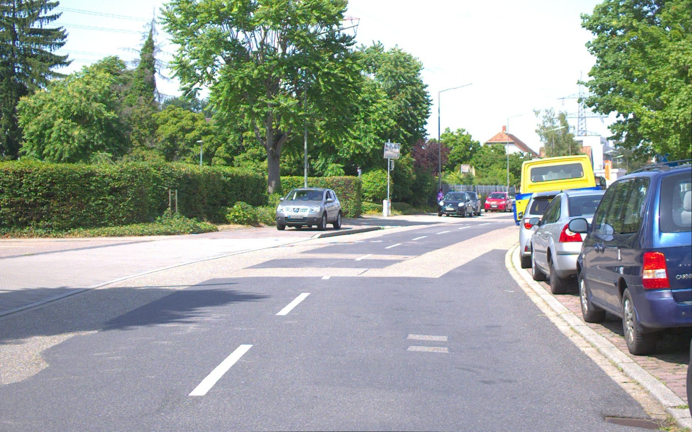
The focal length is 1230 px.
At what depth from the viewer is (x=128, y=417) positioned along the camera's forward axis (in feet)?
26.2

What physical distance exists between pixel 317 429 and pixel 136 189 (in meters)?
34.1

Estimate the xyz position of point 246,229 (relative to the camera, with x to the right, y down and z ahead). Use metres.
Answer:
(-3.17, 0.59, 40.29)

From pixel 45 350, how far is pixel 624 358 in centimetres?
533

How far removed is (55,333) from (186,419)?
214 inches

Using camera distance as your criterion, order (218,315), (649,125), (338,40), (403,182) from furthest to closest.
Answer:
(403,182), (338,40), (649,125), (218,315)

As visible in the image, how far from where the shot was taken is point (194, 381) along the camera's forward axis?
9.35 metres

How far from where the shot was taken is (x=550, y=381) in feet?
32.4

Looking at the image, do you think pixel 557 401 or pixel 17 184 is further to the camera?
pixel 17 184

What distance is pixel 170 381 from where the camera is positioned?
30.8 feet

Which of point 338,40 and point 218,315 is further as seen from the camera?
point 338,40

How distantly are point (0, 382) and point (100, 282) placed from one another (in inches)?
395

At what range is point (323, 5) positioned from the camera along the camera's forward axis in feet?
176

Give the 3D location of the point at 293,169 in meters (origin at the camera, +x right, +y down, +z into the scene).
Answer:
(-2.70, -2.26, 66.73)

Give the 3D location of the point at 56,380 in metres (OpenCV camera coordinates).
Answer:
(-2.23, 1.30, 9.55)

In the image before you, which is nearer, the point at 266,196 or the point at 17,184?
the point at 17,184

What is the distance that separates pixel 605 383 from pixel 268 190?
45.7 metres

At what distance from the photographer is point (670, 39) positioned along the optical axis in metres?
43.8

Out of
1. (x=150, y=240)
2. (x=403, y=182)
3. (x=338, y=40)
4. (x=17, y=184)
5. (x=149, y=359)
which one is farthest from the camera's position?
(x=403, y=182)

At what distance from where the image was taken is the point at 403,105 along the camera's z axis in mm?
75256

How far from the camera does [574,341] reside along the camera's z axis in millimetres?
12509

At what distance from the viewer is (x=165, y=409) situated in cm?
822

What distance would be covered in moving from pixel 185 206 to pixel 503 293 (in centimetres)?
2619
